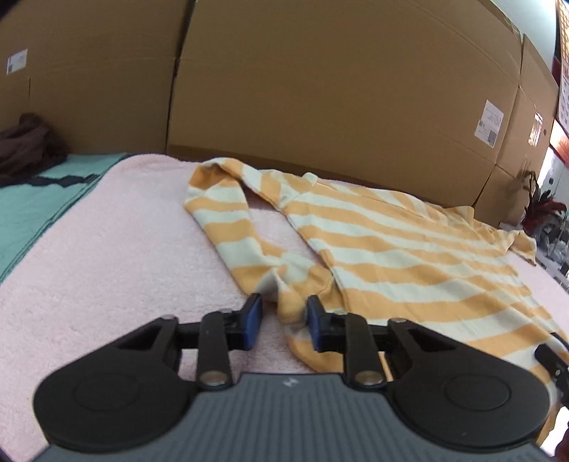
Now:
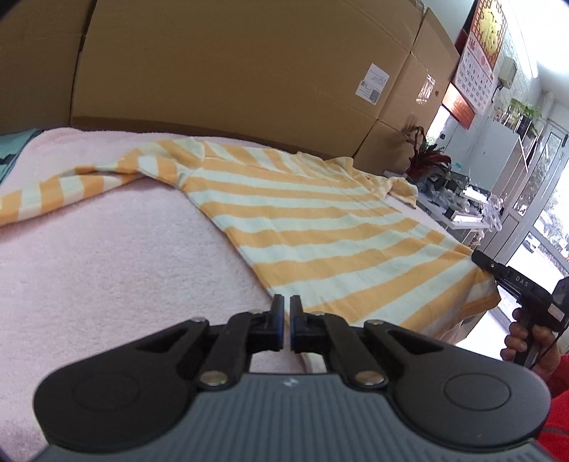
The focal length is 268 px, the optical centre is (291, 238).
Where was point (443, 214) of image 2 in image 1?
[559, 270]
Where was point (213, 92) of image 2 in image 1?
[329, 129]
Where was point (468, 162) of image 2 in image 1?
out of view
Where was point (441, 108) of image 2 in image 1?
[549, 149]
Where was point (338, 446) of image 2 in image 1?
on the gripper
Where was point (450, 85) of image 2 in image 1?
[555, 122]
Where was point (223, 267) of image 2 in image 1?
hidden
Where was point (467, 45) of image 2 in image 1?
[562, 74]
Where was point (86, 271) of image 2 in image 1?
hidden
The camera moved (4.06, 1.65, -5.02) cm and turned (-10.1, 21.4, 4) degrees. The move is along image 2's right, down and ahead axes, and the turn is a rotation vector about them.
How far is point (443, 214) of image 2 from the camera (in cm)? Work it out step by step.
Match in image 1: (559, 270)
Lens distortion: too large to triangulate
Depth by eye ~ 66.8 cm
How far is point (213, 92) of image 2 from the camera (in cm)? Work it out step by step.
Match in image 1: (329, 129)
Lens distortion: too large to triangulate
Depth by eye ~ 40.8 cm
